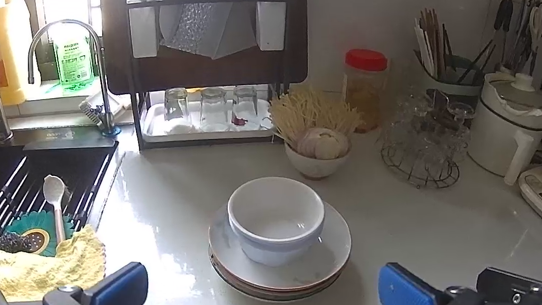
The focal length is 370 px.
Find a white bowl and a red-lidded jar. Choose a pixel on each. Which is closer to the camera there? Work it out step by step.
White bowl: at (316, 169), depth ~ 62.7 cm
Red-lidded jar: at (365, 66), depth ~ 74.3 cm
Depths: 62.7 < 74.3
Closer to the camera: white bowl
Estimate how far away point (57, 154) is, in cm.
72.9
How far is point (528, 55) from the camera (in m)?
0.71
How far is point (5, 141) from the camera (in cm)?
73.5
